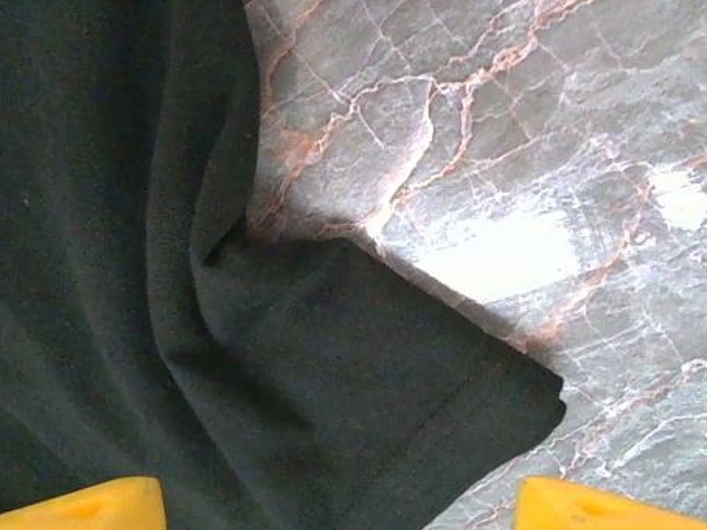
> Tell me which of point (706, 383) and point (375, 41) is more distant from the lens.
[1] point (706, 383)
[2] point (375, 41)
1
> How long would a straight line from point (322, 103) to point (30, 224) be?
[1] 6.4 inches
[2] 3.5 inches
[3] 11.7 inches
2
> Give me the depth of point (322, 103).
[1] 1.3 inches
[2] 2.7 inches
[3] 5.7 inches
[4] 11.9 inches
3
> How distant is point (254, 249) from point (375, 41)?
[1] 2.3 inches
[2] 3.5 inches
1
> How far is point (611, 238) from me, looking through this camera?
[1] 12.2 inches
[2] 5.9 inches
2
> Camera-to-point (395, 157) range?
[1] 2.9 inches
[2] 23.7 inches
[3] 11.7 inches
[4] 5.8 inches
4
